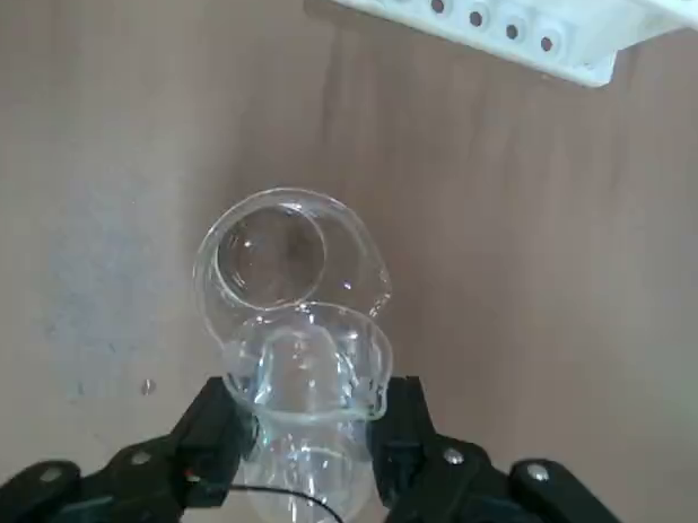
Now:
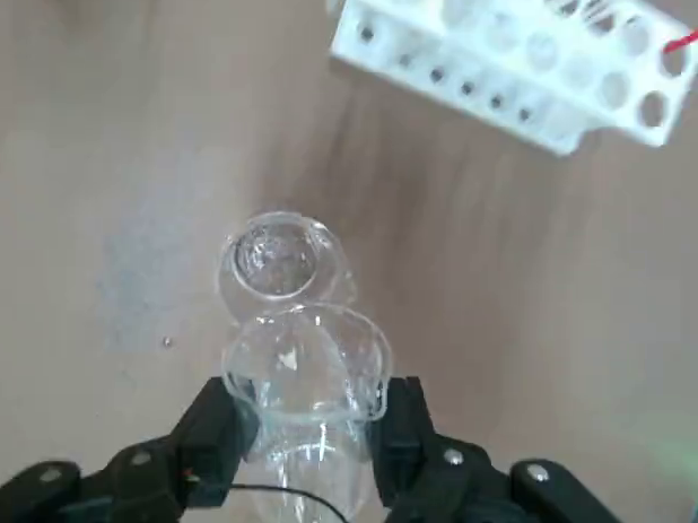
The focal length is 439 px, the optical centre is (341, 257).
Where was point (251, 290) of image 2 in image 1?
[244, 303]
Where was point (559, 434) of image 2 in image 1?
[627, 418]
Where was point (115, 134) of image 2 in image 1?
[35, 123]
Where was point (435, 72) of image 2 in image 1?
[436, 1]
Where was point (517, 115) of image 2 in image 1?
[539, 44]
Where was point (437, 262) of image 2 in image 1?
[466, 236]
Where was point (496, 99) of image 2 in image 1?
[512, 27]
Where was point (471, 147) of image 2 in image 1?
[489, 90]
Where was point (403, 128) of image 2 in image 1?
[405, 75]
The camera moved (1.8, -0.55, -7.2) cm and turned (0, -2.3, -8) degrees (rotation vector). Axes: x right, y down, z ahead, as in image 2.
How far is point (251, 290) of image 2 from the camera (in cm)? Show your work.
In image 1: (244, 303)
Lens distortion: small
Without the rotation = (244, 303) rotated by (0, 2.3, 8) degrees = (257, 290)
Disparity in x = 257 − 251 = 6 px, too small to triangulate
Depth ≈ 34.5 cm
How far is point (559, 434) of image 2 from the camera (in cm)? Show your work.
In image 1: (627, 418)
Lens distortion: small
Without the rotation = (627, 418) rotated by (0, 2.3, 8) degrees = (627, 463)
Disparity in x = 627 − 559 = 68 px
Pixels from centre = 627 − 341 = 286 px
Depth = (focal length × move right − pixels from centre × move ahead) / disparity = (439 × 1.8 − 286 × (-7.2)) / 68 = (790.2 − (-2059.2)) / 68 = 2849.4 / 68 = 41.9 cm
